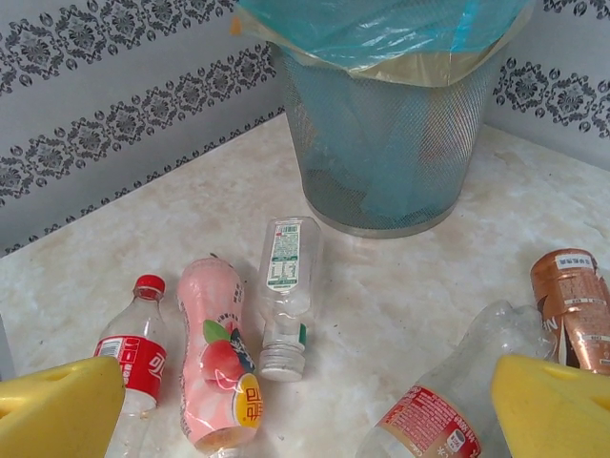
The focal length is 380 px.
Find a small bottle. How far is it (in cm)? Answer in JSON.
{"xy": [289, 272], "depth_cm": 36.4}
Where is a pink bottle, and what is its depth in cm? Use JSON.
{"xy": [221, 409], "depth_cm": 27.9}
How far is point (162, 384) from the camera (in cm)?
36.2
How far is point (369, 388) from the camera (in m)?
0.338
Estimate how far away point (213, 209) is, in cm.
53.2
